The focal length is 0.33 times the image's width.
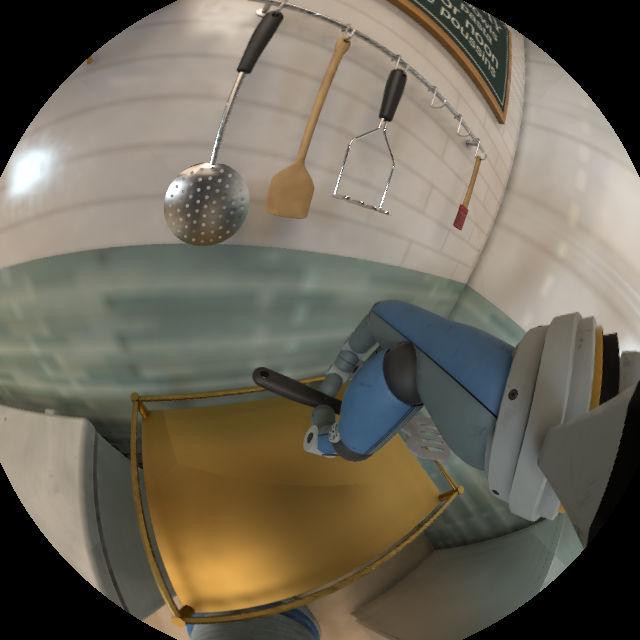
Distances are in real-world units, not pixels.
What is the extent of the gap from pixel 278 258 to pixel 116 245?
0.276 metres

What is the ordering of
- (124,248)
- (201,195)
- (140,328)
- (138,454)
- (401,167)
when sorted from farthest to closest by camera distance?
(138,454), (401,167), (140,328), (124,248), (201,195)

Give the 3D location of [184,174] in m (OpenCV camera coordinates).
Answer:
(-0.146, -0.157, 0.156)

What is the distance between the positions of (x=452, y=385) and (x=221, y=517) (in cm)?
41.6

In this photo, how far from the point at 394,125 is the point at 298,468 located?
0.688 metres

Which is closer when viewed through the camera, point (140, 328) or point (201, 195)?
point (201, 195)

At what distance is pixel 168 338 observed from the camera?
0.329m

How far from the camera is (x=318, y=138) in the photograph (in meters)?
0.237

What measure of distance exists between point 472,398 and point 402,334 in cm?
6.6

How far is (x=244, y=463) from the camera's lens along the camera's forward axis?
1.075ft

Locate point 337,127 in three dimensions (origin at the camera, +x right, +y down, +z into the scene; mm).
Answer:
(27, -302, 233)

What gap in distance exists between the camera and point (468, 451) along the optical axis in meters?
0.060

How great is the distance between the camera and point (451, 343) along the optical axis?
0.084 meters

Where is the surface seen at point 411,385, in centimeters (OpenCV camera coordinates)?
(4.8, 3.4, 10.0)

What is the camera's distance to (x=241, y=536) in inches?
8.01

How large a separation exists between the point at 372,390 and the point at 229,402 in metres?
0.532

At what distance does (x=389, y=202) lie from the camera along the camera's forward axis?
36.0 centimetres

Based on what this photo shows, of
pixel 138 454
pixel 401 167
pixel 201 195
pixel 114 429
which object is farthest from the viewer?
pixel 138 454

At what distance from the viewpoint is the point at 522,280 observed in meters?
0.502

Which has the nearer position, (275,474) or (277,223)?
(277,223)

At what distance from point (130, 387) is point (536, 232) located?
131.2 centimetres

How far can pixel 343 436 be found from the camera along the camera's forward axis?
0.132 metres

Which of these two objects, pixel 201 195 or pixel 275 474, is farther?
pixel 275 474
